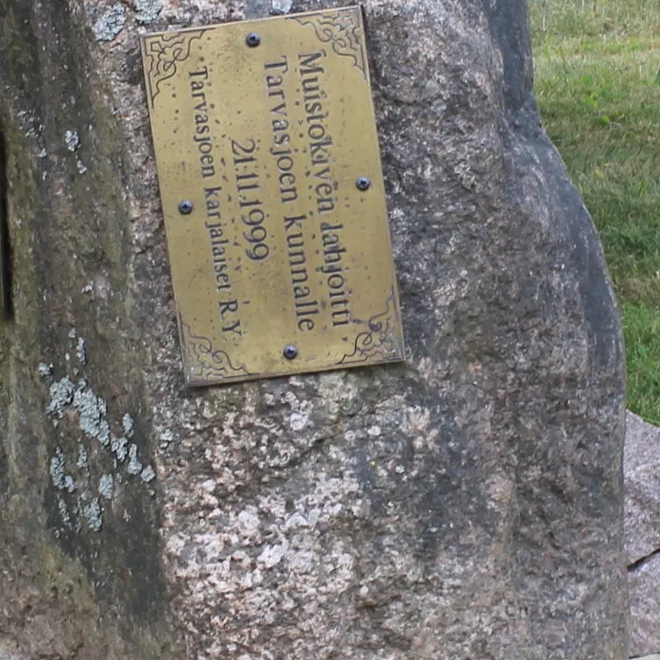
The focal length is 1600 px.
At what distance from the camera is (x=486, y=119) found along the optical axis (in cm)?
254

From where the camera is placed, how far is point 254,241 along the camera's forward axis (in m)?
2.49

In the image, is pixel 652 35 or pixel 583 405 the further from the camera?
pixel 652 35

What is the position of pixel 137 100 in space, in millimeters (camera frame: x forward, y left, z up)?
(2452, 297, 355)

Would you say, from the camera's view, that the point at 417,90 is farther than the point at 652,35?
No

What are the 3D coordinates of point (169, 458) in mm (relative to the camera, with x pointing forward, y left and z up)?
(2495, 251, -201)

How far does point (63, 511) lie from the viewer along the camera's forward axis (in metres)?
2.85

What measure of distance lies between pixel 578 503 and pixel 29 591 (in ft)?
3.50

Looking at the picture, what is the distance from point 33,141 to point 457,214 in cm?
73

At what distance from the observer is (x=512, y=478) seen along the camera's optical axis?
8.68 ft

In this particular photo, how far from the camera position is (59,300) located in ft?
8.86

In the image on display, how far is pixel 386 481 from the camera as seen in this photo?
254 centimetres

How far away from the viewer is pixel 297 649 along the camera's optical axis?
255 cm

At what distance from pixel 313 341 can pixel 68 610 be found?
0.80m

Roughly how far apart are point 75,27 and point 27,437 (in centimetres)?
82

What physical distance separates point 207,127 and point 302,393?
439mm

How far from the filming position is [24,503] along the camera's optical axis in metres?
2.99

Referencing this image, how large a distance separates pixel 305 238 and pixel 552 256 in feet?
1.40

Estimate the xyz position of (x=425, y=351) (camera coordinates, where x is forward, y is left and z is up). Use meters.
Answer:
(2.53, -0.15, -0.03)

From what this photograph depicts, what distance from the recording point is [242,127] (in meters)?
2.47
